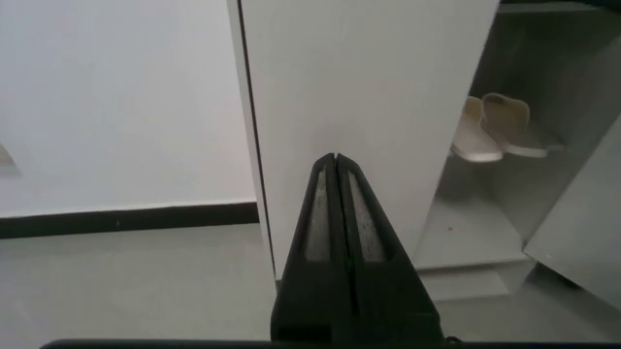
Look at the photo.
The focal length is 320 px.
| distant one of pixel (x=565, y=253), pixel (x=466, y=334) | pixel (x=466, y=334) |
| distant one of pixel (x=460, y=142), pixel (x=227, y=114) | pixel (x=227, y=114) |
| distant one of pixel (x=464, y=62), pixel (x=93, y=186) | pixel (x=93, y=186) |
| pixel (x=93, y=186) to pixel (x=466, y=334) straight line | 74.4 cm |
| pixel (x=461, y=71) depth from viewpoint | 28.9 cm |
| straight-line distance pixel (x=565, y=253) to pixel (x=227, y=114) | 56.9 cm |
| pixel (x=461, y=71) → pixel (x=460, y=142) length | 15.1 cm |
